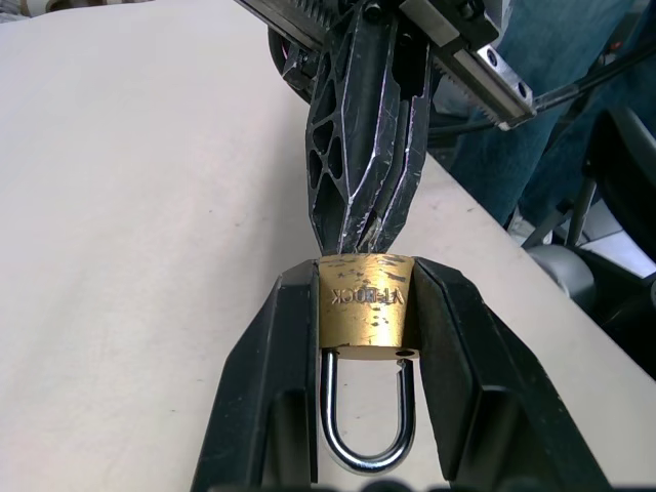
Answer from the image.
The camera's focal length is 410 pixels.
Along the viewing axis, the spot at pixel (311,19) lies beyond the spot at pixel (388,281) by 30 mm.
The distance between the lens and the spot at pixel (295,341) is 68 mm.
The depth at the spot at pixel (206,211) is 248 mm.
A straight line from the spot at pixel (519,247) to the spot at pixel (424,85) would be 152 mm long.
Comparing the spot at pixel (519,247) with the spot at pixel (424,85), the object at greater depth is the spot at pixel (519,247).
